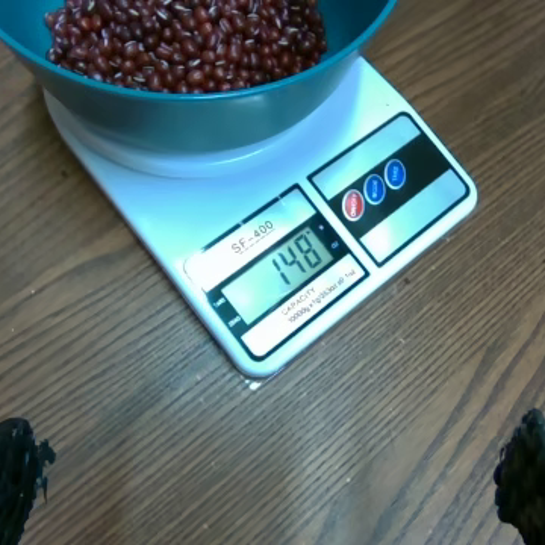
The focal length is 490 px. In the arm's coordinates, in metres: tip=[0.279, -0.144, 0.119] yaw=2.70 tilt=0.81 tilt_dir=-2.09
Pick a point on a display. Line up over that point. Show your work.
Display: pixel (283, 270)
Going straight down, the gripper lands at: (254, 449)
Offset right in the image ≈ 0.011 m
Offset up in the image ≈ 0.078 m
Image right, in the arm's axes = (cos(yaw), sin(yaw)) = (cos(2.70), sin(2.70)) = (-0.904, 0.427)
Image up, in the arm's axes = (-sin(yaw), cos(yaw)) = (-0.427, -0.904)
Move = offset right × image right + offset up × image up = 0.011 × (-0.904, 0.427) + 0.078 × (-0.427, -0.904) = (-0.043, -0.066) m
Target = tip + move = (0.279, -0.144) + (-0.043, -0.066) = (0.236, -0.210) m
Distance to move = √((-0.043)² + (-0.066)²) = 0.079 m
Lined up already (within 0.02 m)? 0.079 ≥ 0.02, so no
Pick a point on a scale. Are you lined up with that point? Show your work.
Scale: pixel (280, 224)
Going straight down, the gripper lands at: (254, 449)
Offset right in the image ≈ 0.008 m
Offset up in the image ≈ 0.099 m
Image right, in the arm's axes = (cos(yaw), sin(yaw)) = (cos(2.70), sin(2.70)) = (-0.904, 0.427)
Image up, in the arm's axes = (-sin(yaw), cos(yaw)) = (-0.427, -0.904)
Move = offset right × image right + offset up × image up = 0.008 × (-0.904, 0.427) + 0.099 × (-0.427, -0.904) = (-0.050, -0.086) m
Target = tip + move = (0.279, -0.144) + (-0.050, -0.086) = (0.229, -0.230) m
Distance to move = √((-0.050)² + (-0.086)²) = 0.099 m
Lined up (within 0.02 m)? 0.099 ≥ 0.02, so no
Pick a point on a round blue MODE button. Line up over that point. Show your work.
Round blue MODE button: pixel (394, 167)
Going straight down, the gripper lands at: (254, 449)
Offset right in the image ≈ 0.065 m
Offset up in the image ≈ 0.135 m
Image right, in the arm's axes = (cos(yaw), sin(yaw)) = (cos(2.70), sin(2.70)) = (-0.904, 0.427)
Image up, in the arm's axes = (-sin(yaw), cos(yaw)) = (-0.427, -0.904)
Move = offset right × image right + offset up × image up = 0.065 × (-0.904, 0.427) + 0.135 × (-0.427, -0.904) = (-0.116, -0.094) m
Target = tip + move = (0.279, -0.144) + (-0.116, -0.094) = (0.163, -0.238) m
Distance to move = √((-0.116)² + (-0.094)²) = 0.149 m
Lined up already (within 0.02 m)? 0.149 ≥ 0.02, so no
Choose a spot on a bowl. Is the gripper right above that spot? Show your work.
Bowl: pixel (168, 123)
Going straight down, the gripper lands at: (254, 449)
Offset right in the image ≈ -0.036 m
Offset up in the image ≈ 0.106 m
Image right, in the arm's axes = (cos(yaw), sin(yaw)) = (cos(2.70), sin(2.70)) = (-0.904, 0.427)
Image up, in the arm's axes = (-sin(yaw), cos(yaw)) = (-0.427, -0.904)
Move = offset right × image right + offset up × image up = -0.036 × (-0.904, 0.427) + 0.106 × (-0.427, -0.904) = (-0.013, -0.111) m
Target = tip + move = (0.279, -0.144) + (-0.013, -0.111) = (0.266, -0.255) m
Distance to move = √((-0.013)² + (-0.111)²) = 0.112 m
Lined up (within 0.02 m)? 0.112 ≥ 0.02, so no
